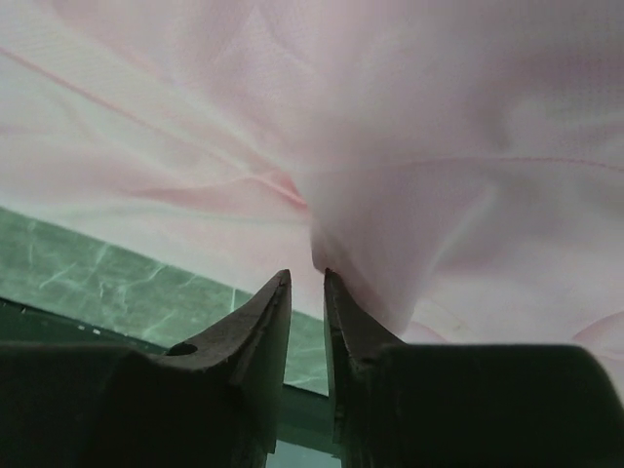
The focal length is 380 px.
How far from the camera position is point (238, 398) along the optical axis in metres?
0.061

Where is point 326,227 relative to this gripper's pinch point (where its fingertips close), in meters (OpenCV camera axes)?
(0.008, -0.020, 0.014)

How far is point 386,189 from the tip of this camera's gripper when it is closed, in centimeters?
4.6

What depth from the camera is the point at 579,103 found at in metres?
0.116

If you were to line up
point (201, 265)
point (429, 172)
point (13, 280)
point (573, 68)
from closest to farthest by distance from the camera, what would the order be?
point (573, 68) < point (429, 172) < point (201, 265) < point (13, 280)

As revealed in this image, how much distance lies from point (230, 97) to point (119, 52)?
4.0 centimetres

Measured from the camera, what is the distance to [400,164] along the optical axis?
139mm

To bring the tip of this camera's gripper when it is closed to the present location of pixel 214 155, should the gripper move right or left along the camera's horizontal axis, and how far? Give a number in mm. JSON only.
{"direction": "left", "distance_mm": 37}

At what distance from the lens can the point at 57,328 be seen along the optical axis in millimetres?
281

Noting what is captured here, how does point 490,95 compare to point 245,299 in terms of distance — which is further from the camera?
point 245,299

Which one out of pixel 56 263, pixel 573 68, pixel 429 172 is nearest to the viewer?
pixel 573 68

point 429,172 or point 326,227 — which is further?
point 326,227

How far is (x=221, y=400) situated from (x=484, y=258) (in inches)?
5.40

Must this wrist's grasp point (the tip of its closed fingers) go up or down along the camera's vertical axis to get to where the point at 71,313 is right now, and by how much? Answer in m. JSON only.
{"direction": "down", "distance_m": 0.039}

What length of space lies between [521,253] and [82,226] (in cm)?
21.0

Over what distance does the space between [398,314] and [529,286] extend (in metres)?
0.060

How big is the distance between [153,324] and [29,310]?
95 mm

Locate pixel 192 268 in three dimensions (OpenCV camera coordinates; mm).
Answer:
(-68, 20, 205)

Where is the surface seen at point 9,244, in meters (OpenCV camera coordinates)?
(-0.179, 0.007, 0.218)

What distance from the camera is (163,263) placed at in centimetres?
20.8

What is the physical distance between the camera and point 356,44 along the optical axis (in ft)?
0.369

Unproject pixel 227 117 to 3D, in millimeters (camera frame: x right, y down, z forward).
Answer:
(-33, -41, 137)

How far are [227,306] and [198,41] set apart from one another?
15.2cm

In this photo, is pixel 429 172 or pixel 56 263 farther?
pixel 56 263

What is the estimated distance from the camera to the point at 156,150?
15.6 centimetres

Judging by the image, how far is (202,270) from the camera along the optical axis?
205 millimetres

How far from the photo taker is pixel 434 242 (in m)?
0.156
